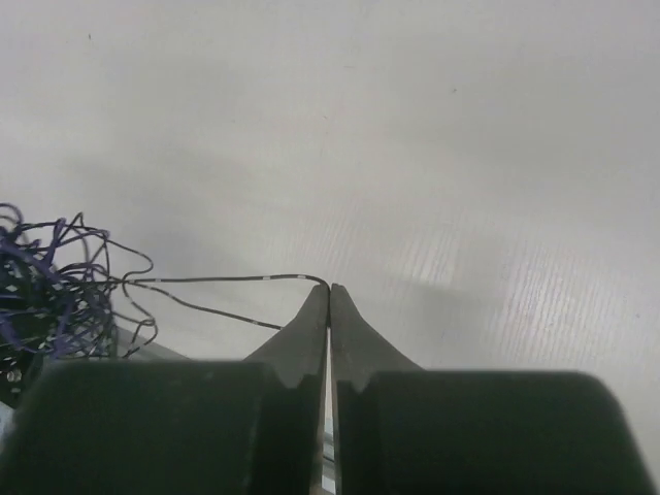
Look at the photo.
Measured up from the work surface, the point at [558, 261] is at 0 centimeters.
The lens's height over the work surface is 29 centimeters.
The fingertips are 15 centimeters off the work surface.
